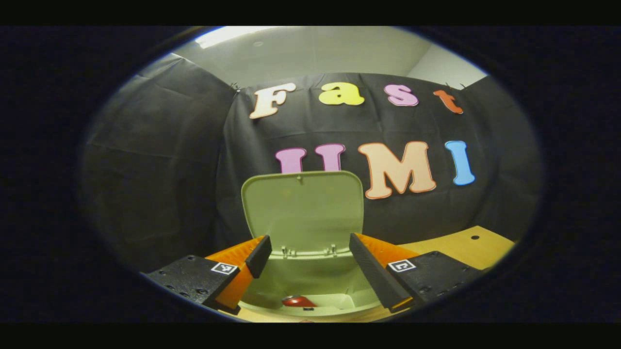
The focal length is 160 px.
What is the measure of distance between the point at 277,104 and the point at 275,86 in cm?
23.9

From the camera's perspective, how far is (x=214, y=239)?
0.622 m

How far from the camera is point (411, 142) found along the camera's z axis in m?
0.582

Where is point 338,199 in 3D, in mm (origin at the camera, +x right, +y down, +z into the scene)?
(42, 40, 228)

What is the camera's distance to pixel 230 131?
768mm

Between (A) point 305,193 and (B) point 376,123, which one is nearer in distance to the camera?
(A) point 305,193

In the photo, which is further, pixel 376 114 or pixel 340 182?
pixel 376 114

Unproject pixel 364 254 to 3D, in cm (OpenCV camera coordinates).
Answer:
(4.2, 6.9, 10.0)

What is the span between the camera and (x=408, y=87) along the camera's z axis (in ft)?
2.116

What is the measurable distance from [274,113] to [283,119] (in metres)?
0.083

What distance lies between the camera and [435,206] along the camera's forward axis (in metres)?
0.534

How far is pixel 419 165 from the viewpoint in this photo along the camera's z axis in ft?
1.821

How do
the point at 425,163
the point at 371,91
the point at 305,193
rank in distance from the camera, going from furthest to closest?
1. the point at 371,91
2. the point at 425,163
3. the point at 305,193

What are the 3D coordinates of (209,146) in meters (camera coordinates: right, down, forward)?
(-0.529, -0.176, 0.665)

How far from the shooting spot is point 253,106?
2.609ft

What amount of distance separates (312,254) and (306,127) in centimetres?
62.2

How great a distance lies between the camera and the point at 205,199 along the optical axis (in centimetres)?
61.3

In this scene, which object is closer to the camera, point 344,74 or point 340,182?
point 340,182

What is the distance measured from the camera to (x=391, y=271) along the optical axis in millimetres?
64

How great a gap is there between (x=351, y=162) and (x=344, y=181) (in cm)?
42.2

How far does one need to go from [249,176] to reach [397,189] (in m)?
0.701

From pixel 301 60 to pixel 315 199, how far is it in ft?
5.941

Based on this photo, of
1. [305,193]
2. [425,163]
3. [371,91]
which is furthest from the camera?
[371,91]
